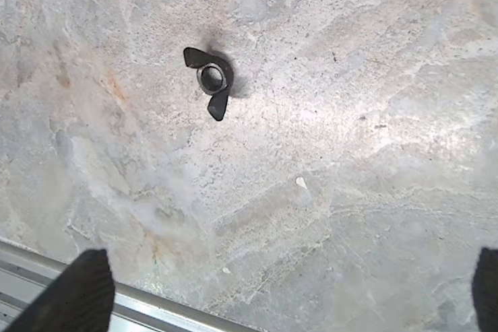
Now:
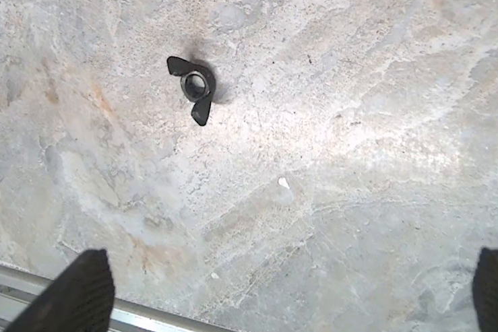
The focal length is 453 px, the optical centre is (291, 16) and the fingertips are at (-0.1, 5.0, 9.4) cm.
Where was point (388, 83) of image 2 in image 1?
[418, 87]
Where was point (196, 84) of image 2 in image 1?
[213, 77]
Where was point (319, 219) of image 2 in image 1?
[337, 222]
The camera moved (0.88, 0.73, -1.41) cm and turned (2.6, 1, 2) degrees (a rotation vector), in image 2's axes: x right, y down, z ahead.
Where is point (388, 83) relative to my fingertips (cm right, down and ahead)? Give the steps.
Same point in image 1: (418, 87)
Lens distortion: small
Without the rotation = (418, 87) rotated by (-2.6, -1, -2) degrees = (413, 103)
Shift in x = 413 − 388 = 25 px
Pixels from centre = 413 − 291 = 122 px
Depth = (focal length × move right − pixels from centre × move ahead) ÷ shift = (453 × 0.88 − 122 × (-1.41)) ÷ 25 = (398.64 − (-172.02)) ÷ 25 = 570.66 ÷ 25 = 22.8 cm
Right of the camera ≈ 4.9 cm
Down from the camera ≈ 3.2 cm
From the fingertips = (right, down, depth) − fingertips = (4.9, 3.2, 22.8) − (-0.1, 5.0, 9.4) = (5.0, -1.8, 13.4) cm
Between the fingers? no
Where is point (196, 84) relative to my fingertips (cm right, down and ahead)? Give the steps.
Same point in image 1: (213, 77)
Lens distortion: small
Without the rotation = (213, 77) rotated by (-2.6, -1, -2) degrees = (207, 101)
Shift in y = 101 − 84 = 17 px
Pixels from centre = 101 − 16 = 85 px
Depth = (focal length × move down − pixels from centre × move ahead) ÷ shift = (453 × 0.73 − 85 × (-1.41)) ÷ 17 = (330.69 − (-119.85)) ÷ 17 = 450.54 ÷ 17 = 26.5 cm
Right of the camera ≈ -5.5 cm
Down from the camera ≈ 3.7 cm
From the fingertips = (right, down, depth) − fingertips = (-5.5, 3.7, 26.5) − (-0.1, 5.0, 9.4) = (-5.4, -1.3, 17.1) cm
Between the fingers? no
